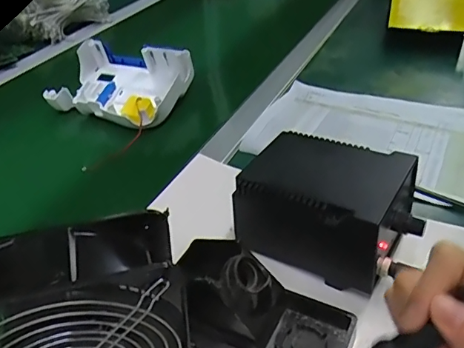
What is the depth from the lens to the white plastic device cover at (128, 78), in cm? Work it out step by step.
Edge pixels: (44, 90), (175, 104)
Actual size parallel to the image plane ~ 19.8 cm
Size in the image = sqrt((175 - 44)**2 + (104 - 90)**2) = 132 px
Focal length ~ 480 px
Depth = focal length * actual size / size in the image = 480 * 19.8 / 132 = 72.0 cm
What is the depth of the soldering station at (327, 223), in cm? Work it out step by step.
Edge pixels: (233, 222), (424, 222)
Actual size parallel to the image plane ~ 18.7 cm
Size in the image = 424 - 233 = 191 px
Depth = focal length * actual size / size in the image = 480 * 18.7 / 191 = 47.0 cm
